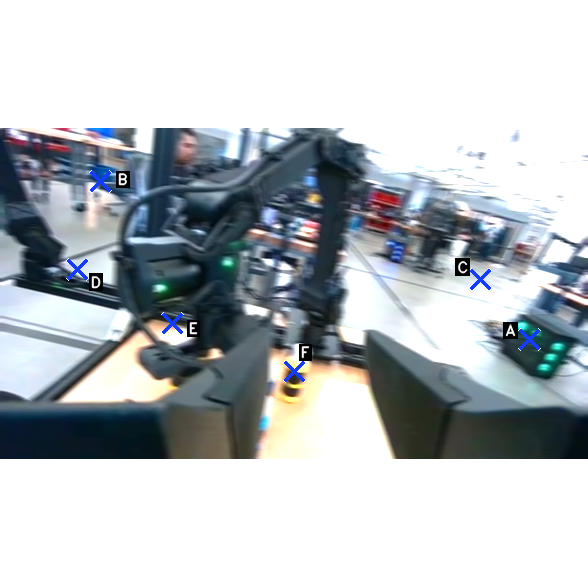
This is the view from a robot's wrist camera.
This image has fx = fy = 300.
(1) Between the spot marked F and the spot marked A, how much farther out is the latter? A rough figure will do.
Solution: approx. 8ft
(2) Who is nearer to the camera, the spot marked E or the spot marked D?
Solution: the spot marked E
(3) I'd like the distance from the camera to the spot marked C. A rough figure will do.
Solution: approx. 19ft
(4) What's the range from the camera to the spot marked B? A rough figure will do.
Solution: approx. 15ft
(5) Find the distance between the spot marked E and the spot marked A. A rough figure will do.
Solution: approx. 11ft
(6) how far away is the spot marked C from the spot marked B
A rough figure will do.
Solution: approx. 22ft
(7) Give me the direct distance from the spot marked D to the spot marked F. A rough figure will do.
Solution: approx. 9ft
